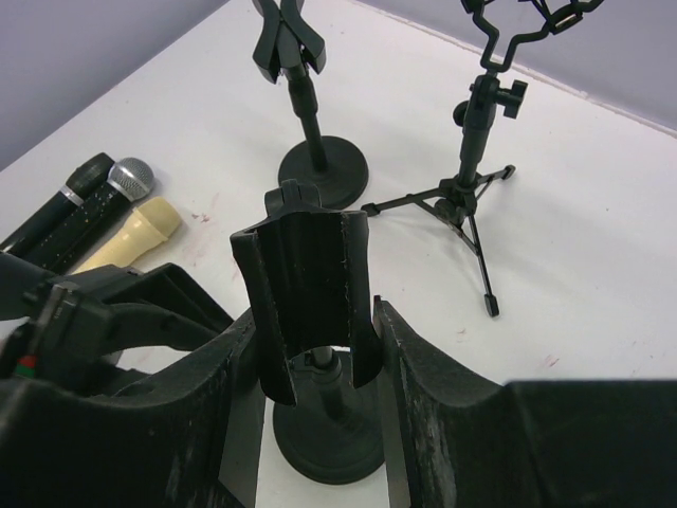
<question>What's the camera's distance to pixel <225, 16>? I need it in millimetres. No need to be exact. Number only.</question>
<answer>691</answer>
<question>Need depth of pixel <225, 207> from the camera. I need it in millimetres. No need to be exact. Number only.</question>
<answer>512</answer>
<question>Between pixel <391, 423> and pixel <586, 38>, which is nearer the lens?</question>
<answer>pixel <391, 423></answer>
